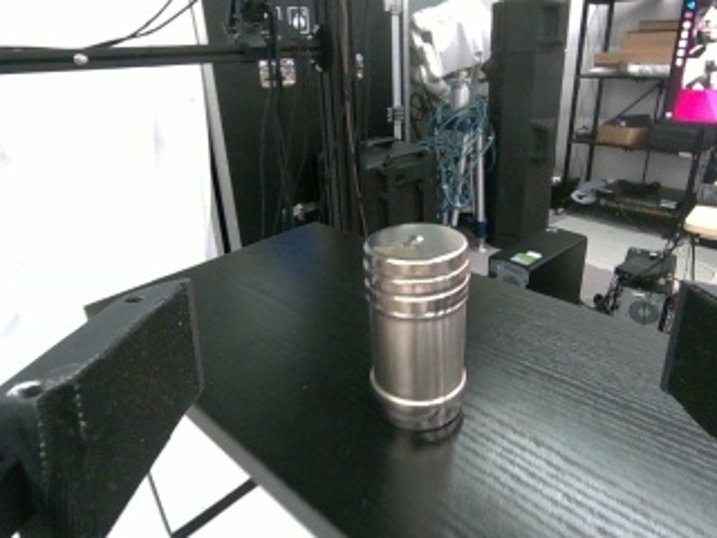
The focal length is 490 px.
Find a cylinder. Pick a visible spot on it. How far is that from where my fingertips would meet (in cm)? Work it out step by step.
Where the fingertips would meet: pixel (423, 296), depth ≈ 11.2 cm
Cylinder: pixel (417, 326), depth ≈ 18.5 cm
Ahead = object depth - fingertip depth = 18.5 - 11.2 = 7.3 cm
Right of the fingertips ≈ 0.4 cm
Down from the fingertips ≈ 1.6 cm
Total distance = √(ahead² + right² + down²) = √(7.3² + 0.4² + 1.6²) = 7.5 cm
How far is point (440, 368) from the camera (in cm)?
19.5
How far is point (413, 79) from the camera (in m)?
2.582
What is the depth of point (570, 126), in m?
2.943
